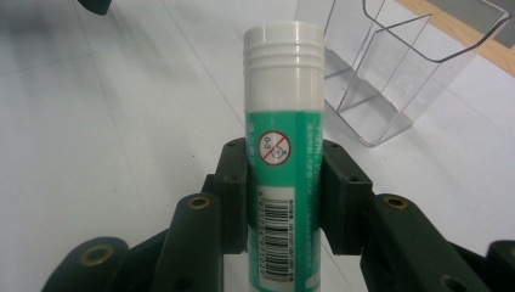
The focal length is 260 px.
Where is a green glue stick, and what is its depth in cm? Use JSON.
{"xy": [283, 55], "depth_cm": 7.8}
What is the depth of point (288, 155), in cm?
8.1
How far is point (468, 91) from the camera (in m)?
0.268
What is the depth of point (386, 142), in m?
0.222
